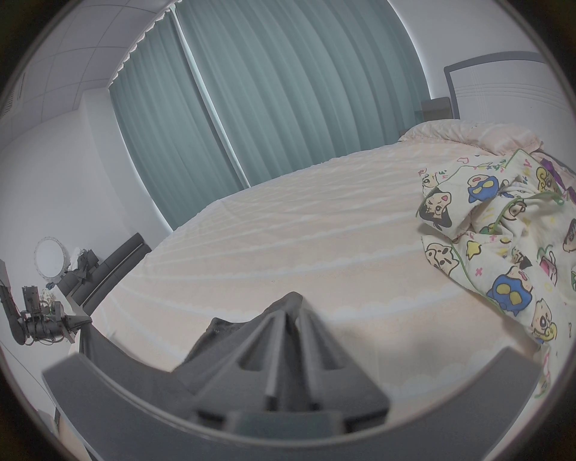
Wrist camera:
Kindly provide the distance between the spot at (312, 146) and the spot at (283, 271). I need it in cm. 123.9 centimetres.
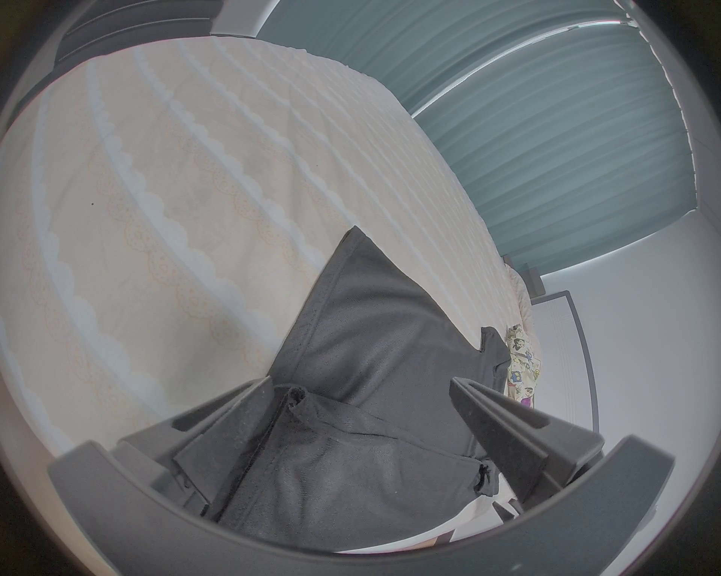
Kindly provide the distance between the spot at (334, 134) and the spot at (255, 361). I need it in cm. 32.8 centimetres.
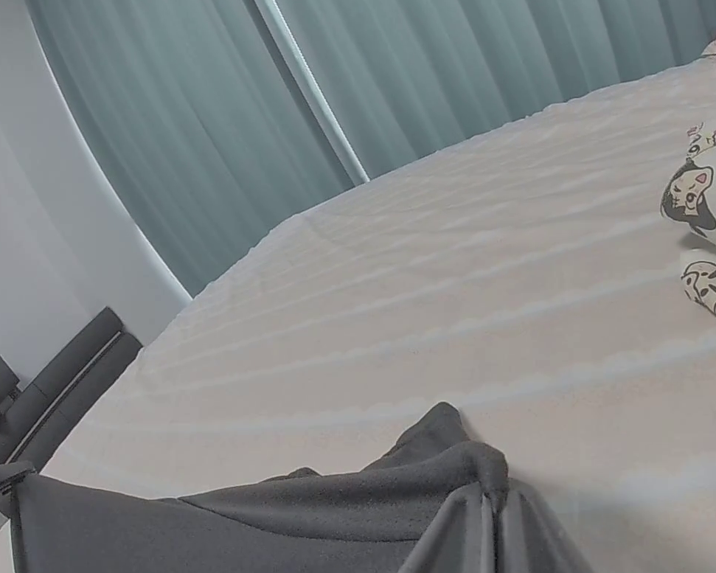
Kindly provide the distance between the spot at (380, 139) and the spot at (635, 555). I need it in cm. 157.6 centimetres.
